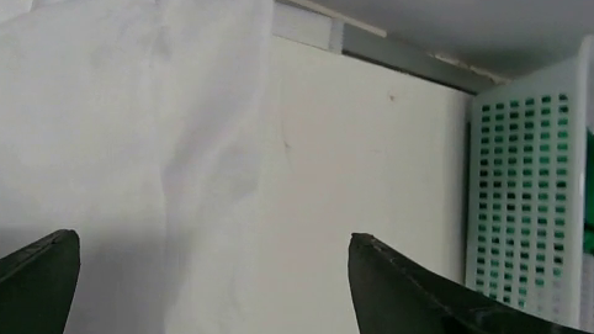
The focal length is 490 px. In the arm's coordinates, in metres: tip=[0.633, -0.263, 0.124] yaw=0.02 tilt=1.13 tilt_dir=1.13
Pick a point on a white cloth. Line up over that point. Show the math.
White cloth: at (94, 109)
Spot straight below the gripper: (88, 235)
Error right in the picture: about 0.000 m
Error up in the picture: about 0.054 m
Picture right, in the arm's axes = (cos(yaw), sin(yaw)) = (cos(0.02), sin(0.02)) = (1.000, 0.020)
Picture up, in the arm's axes = (-sin(yaw), cos(yaw)) = (-0.020, 1.000)
Move = error right * picture right + error up * picture up = 0.000 * (1.000, 0.020) + 0.054 * (-0.020, 1.000) = (-0.001, 0.054) m
Target = tip + move = (0.633, -0.263) + (-0.001, 0.054) = (0.632, -0.209) m
Distance to move = sqrt((-0.001)^2 + 0.054^2) = 0.054 m
Already lined up (within 0.02 m)? 0.054 >= 0.02, so no
